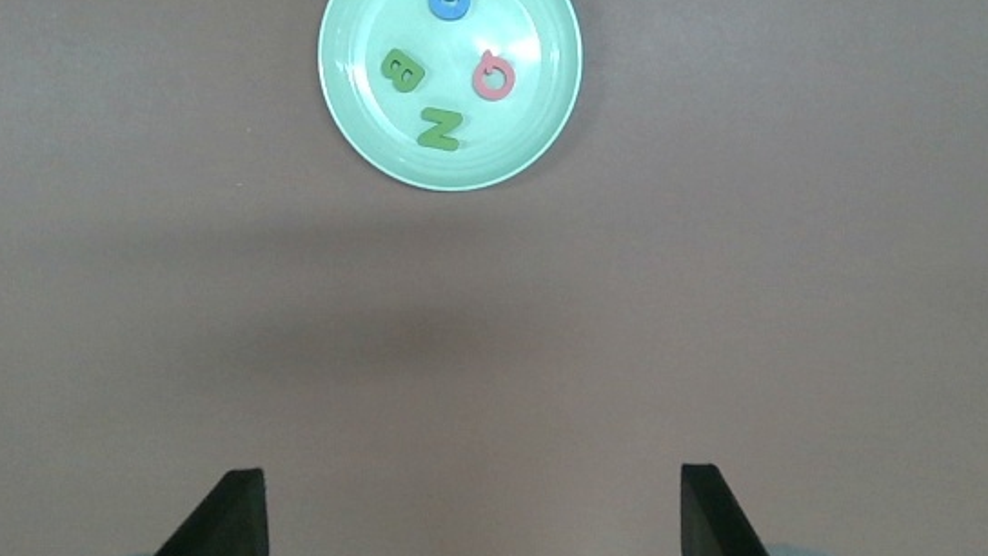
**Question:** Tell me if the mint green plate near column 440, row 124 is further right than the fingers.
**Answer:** Nope.

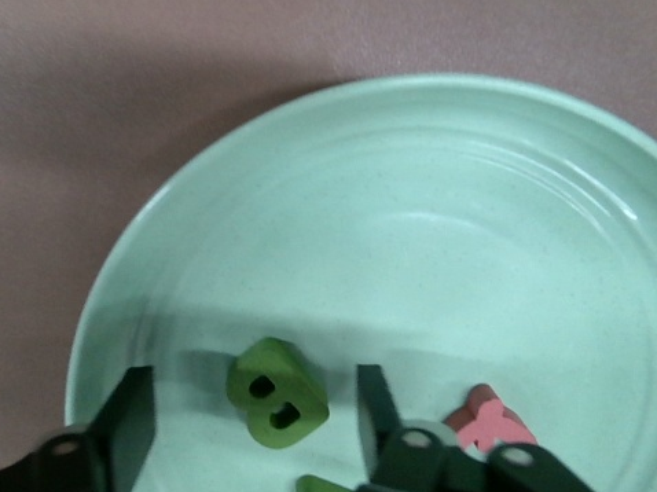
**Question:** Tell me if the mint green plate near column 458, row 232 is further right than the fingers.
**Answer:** Yep.

